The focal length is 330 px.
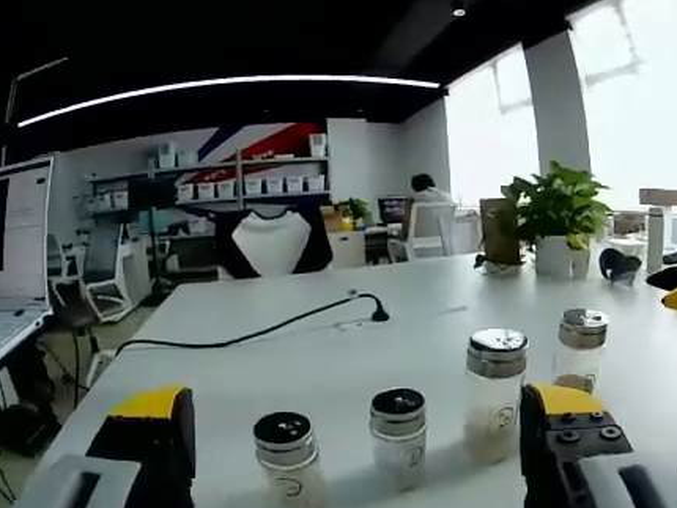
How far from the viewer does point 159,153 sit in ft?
14.871

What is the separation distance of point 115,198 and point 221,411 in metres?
5.454

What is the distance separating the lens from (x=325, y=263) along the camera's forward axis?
130.9 cm

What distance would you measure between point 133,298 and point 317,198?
3.065 metres

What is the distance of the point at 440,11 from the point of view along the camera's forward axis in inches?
92.58

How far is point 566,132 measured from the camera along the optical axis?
2.201 meters

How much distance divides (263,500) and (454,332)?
449 mm

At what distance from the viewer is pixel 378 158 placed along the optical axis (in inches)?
212.16

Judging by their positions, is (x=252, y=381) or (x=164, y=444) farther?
(x=252, y=381)

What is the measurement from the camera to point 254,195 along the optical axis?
492.1cm

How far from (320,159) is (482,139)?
100.98 inches

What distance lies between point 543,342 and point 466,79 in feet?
13.221

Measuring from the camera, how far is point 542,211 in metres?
0.864

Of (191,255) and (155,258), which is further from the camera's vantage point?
(191,255)

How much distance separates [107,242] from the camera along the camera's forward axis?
5.818 ft

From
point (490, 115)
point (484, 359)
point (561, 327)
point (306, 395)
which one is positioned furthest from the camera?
point (490, 115)

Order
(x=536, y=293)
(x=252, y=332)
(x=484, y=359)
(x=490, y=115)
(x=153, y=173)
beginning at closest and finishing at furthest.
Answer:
(x=484, y=359)
(x=252, y=332)
(x=536, y=293)
(x=490, y=115)
(x=153, y=173)

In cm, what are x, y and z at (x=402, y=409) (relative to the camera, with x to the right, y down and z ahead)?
(4.6, 11.6, 22.3)

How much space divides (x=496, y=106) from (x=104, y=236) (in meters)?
3.876

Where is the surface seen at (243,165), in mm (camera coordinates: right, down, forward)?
(-1517, -1377, 4956)

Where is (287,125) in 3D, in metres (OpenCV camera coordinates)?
(-0.874, -2.138, 5.184)

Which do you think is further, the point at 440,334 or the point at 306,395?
the point at 440,334

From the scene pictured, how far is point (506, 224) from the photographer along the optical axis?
0.999 meters
